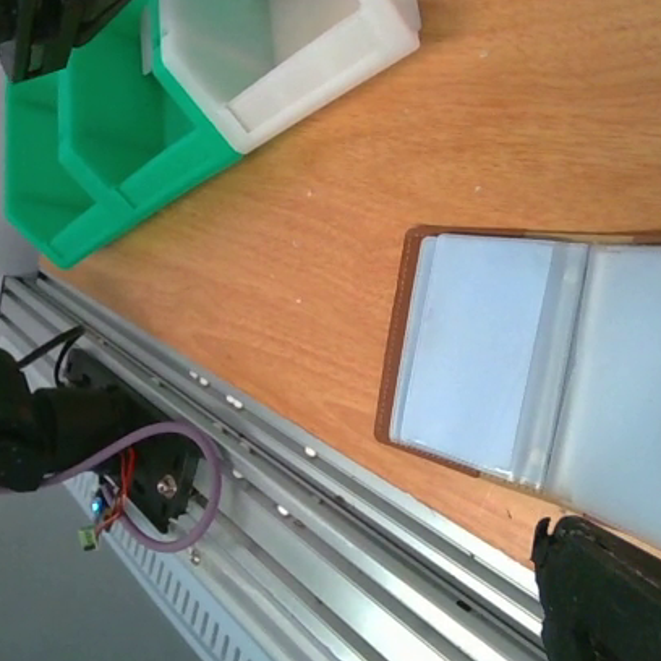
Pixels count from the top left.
(1) So how far away from us is the card holder at pixel (574, 451) in this picture?
Solution: The depth of the card holder at pixel (574, 451) is 23.1 cm.
(2) Should the TCP slide left or right to align with the card holder at pixel (574, 451)?
Solution: To reach the card holder at pixel (574, 451), the hand has to go right.
